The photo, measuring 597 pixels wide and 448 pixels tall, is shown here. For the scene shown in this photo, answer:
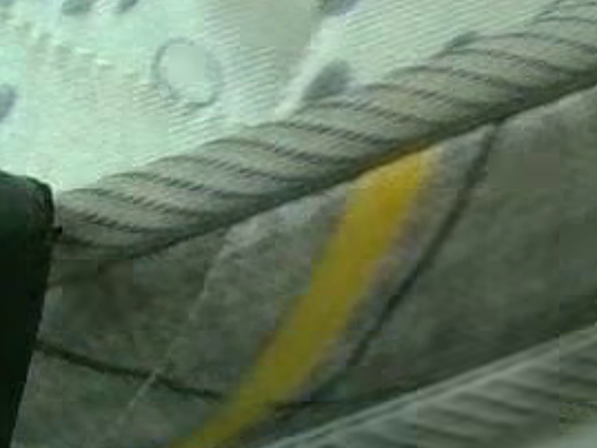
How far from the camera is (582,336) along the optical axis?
14.3 centimetres

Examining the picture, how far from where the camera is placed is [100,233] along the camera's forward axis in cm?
10.9

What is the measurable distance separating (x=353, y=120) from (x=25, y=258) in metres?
0.04

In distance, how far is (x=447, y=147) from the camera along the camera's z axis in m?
0.11

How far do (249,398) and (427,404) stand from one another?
30 millimetres

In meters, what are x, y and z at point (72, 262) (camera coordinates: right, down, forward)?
(-0.027, 0.005, 0.110)

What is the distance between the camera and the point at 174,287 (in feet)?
0.37

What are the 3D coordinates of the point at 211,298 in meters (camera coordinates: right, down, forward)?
(-0.011, 0.009, 0.116)

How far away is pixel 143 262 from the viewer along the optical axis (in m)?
0.11

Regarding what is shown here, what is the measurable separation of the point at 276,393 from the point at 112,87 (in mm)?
50

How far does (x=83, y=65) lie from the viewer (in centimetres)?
12.1

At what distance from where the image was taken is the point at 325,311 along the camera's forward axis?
0.400 feet

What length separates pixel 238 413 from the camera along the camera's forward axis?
135 mm

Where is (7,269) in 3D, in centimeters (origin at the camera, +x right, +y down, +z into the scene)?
(-2.7, 0.4, 8.5)

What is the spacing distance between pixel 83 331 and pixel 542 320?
0.221 ft

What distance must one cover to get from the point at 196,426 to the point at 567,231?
2.35 inches

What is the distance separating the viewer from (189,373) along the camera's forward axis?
12.4 centimetres
